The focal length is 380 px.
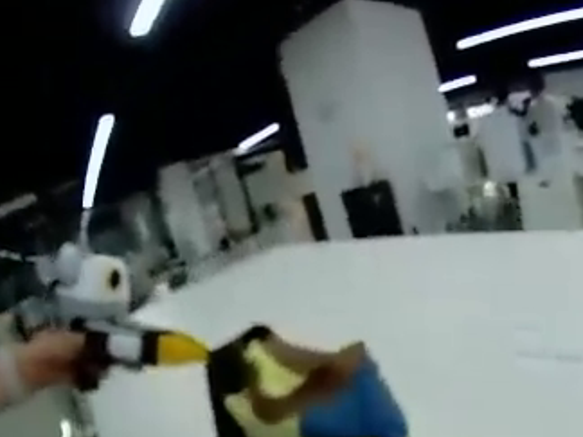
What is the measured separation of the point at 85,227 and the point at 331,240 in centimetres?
415.2

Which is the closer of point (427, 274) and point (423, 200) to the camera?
point (427, 274)

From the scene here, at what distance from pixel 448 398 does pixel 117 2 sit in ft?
11.11

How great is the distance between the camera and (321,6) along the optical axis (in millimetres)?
3007

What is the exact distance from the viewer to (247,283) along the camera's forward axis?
4.682ft

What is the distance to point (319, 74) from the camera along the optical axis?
321.1cm

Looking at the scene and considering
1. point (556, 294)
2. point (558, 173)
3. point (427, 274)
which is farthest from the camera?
point (558, 173)

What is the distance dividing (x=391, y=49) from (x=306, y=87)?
841mm

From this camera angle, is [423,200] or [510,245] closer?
[510,245]

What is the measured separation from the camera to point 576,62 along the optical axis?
14.399ft

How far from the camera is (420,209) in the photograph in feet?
9.59

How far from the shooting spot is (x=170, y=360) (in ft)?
1.21

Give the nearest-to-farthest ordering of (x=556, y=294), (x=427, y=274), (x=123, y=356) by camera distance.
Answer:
(x=123, y=356) → (x=556, y=294) → (x=427, y=274)

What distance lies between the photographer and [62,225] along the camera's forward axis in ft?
16.88

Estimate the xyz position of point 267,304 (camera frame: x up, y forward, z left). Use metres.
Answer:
(-0.251, 1.097, 0.076)

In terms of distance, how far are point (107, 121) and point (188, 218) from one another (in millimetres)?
2567

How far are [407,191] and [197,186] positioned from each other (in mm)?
4299

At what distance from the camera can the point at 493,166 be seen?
7.411ft

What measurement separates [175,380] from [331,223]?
2770 mm

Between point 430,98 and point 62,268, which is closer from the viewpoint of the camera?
point 62,268

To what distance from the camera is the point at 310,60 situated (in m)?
3.26

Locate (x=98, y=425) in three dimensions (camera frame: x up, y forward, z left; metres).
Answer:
(-0.407, 0.646, 0.444)

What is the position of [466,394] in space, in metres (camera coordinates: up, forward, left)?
(-0.229, 0.412, -0.221)
